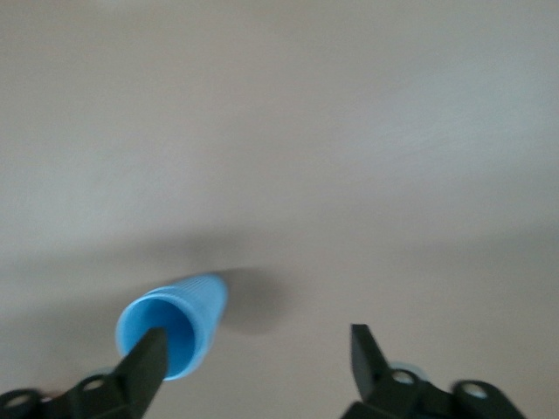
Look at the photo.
How far ahead of the fingertips, along the gripper's axis, is the ribbed blue cup in millimetres? Use a full sentence.
Along the tool axis, the ribbed blue cup sits beyond the tool tip by 125 mm.
Which way is the ribbed blue cup from the fingertips, left or right, and how far in millimetres? Use a full sentence.
In the left-right direction, the ribbed blue cup is displaced from the claw by 70 mm left.
